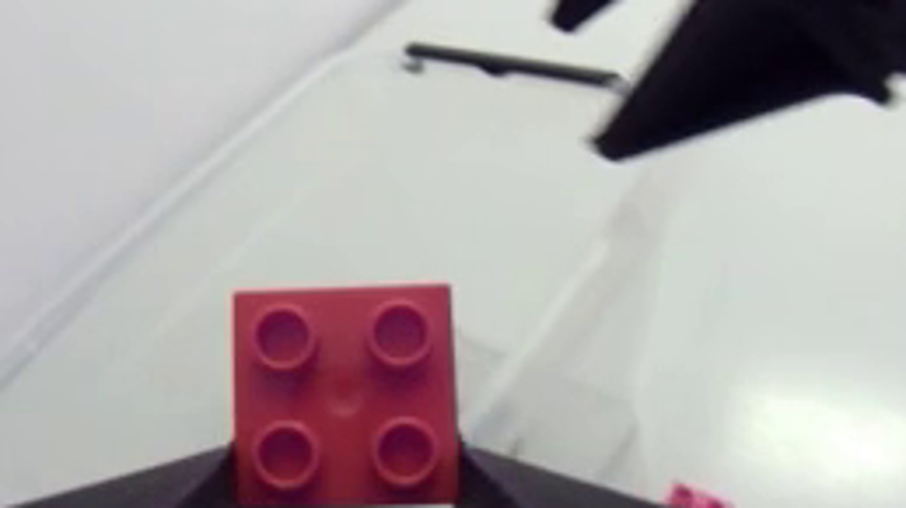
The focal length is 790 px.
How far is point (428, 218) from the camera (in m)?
0.543
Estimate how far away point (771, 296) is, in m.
0.406
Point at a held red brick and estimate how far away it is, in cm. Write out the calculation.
Pixel: (348, 397)
Opposite edges: (231, 401), (454, 394)
Size in pixels = √((454 - 231)² + (401 - 394)²) = 223 px
Physical size ≈ 2.9 cm
Distance = focal length × physical size / size in pixels = 790 × 2.9 / 223 = 10.3 cm
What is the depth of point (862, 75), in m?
0.154
